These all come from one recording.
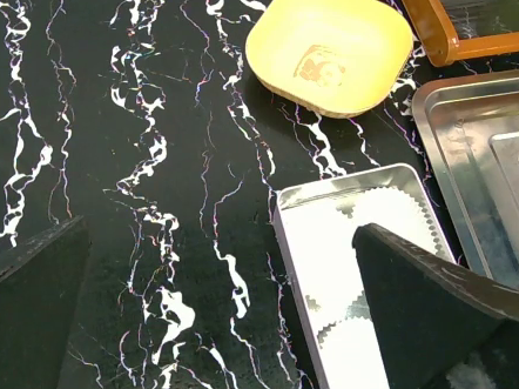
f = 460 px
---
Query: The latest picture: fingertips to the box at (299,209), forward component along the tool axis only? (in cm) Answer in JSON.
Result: {"estimate_cm": 13.6}
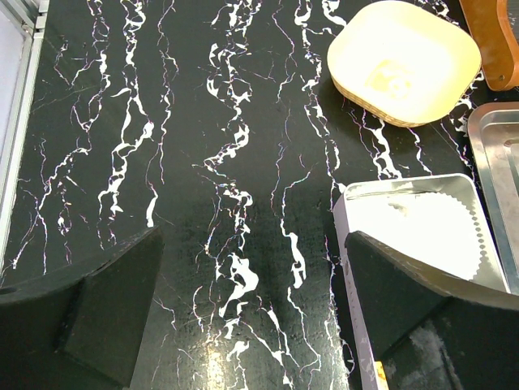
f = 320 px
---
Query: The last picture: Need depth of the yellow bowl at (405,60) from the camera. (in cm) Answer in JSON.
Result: {"estimate_cm": 36.9}
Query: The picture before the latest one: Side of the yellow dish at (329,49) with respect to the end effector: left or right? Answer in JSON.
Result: {"estimate": "right"}
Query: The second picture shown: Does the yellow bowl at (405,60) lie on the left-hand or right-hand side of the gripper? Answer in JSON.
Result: {"estimate": "right"}
